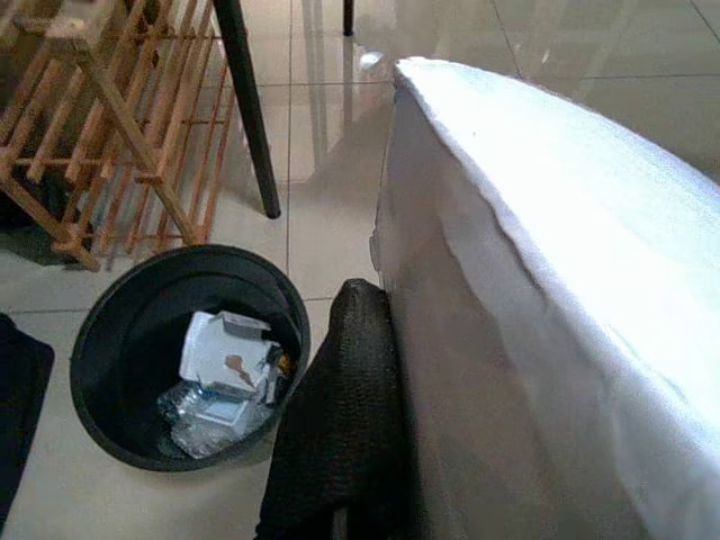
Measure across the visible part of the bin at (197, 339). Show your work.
Physical size ≈ 23.5 cm
Opposite edges: (130, 464), (246, 250)
Size in the image = √((246 - 130)² + (464 - 250)²) = 243 px
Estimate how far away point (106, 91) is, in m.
0.430
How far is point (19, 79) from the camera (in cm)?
59.5
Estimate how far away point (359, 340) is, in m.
0.068
